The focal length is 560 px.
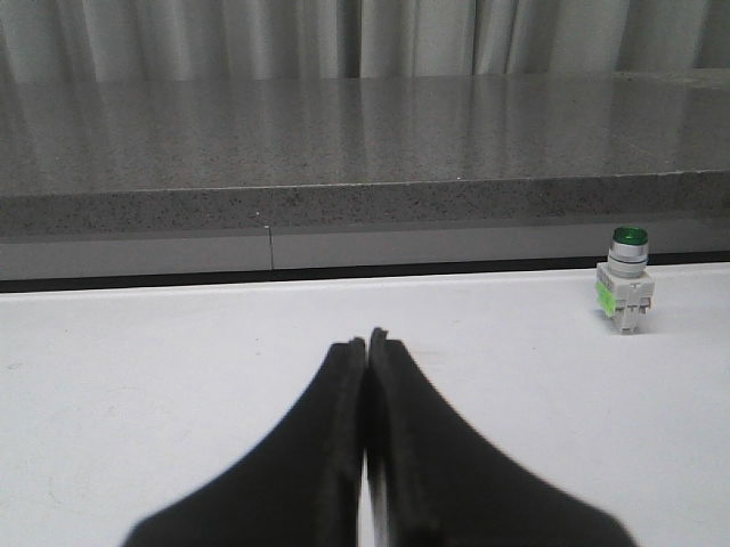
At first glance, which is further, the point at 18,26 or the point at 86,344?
the point at 18,26

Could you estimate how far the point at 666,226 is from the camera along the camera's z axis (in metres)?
0.533

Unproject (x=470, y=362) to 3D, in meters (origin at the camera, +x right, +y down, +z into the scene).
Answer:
(0.077, 0.085, 0.414)

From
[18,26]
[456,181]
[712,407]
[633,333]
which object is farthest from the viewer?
[18,26]

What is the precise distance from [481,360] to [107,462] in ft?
0.843

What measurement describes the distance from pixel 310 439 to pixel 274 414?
30.6 cm

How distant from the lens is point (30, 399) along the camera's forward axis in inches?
15.25

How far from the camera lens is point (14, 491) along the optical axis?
31.6 cm

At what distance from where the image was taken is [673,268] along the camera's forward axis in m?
0.540

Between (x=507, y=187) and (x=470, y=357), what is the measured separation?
0.533 feet

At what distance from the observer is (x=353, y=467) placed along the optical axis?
8.4 cm

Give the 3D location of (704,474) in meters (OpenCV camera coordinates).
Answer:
(0.191, 0.128, 0.319)

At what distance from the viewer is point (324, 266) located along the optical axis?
0.539 meters

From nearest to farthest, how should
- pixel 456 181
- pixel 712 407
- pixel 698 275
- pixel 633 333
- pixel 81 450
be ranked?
pixel 81 450 < pixel 712 407 < pixel 633 333 < pixel 456 181 < pixel 698 275

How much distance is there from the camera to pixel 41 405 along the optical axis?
381 mm

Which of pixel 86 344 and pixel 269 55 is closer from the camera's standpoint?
pixel 86 344

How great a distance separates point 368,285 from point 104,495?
27.7 cm

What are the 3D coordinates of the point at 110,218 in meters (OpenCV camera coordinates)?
(-0.225, -0.026, 0.495)

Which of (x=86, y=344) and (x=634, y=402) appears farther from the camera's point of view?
(x=86, y=344)

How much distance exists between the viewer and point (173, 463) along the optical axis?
334mm

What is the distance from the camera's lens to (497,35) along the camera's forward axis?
3.399 ft

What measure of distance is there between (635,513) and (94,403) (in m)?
0.338

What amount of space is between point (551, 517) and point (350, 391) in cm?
4.6
